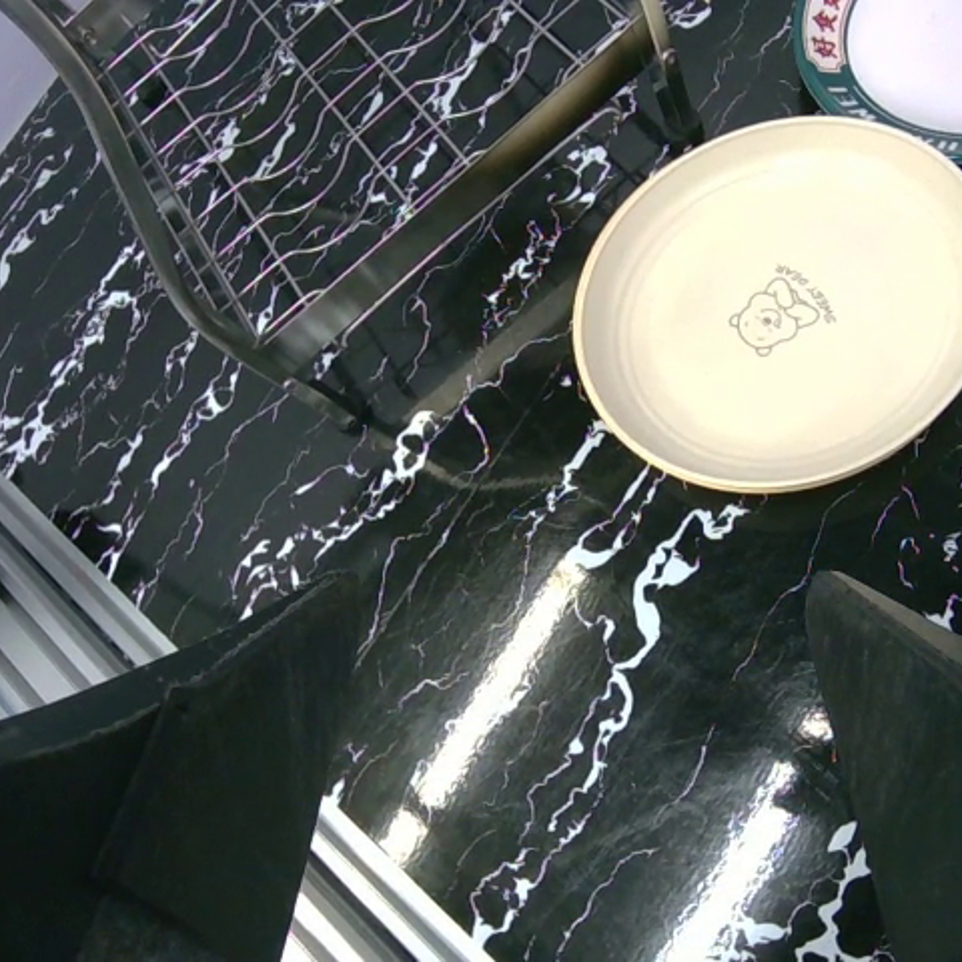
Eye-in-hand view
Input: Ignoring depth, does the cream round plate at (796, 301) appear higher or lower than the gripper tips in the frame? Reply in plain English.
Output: The cream round plate at (796, 301) is higher in the frame.
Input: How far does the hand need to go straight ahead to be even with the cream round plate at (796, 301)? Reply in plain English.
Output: To be level with the cream round plate at (796, 301), the gripper must still advance 24.2 cm.
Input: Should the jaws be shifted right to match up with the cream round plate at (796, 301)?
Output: Yep.
